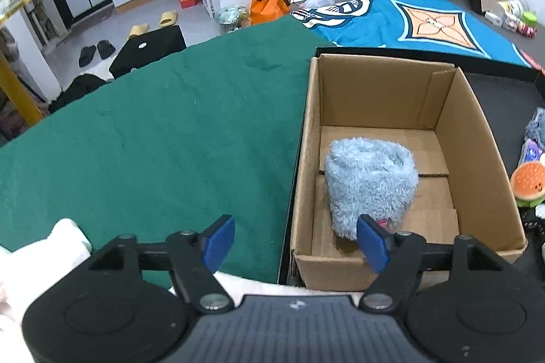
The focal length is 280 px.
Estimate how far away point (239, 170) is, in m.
0.313
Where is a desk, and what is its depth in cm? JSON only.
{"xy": [150, 135], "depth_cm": 36.1}
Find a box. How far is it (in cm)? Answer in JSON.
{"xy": [477, 143], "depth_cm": 20.5}
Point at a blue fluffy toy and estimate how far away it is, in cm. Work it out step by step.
Position in the image: (370, 182)
Edge pixels: (327, 193), (418, 180)
Size in the image = √((418 - 327)² + (193 - 180)²) = 92 px
Actual size ≈ 7.0 cm
Depth = focal length × actual size / size in the image = 280 × 7.0 / 92 = 21.3 cm
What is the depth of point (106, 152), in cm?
34.8
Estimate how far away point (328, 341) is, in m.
0.047
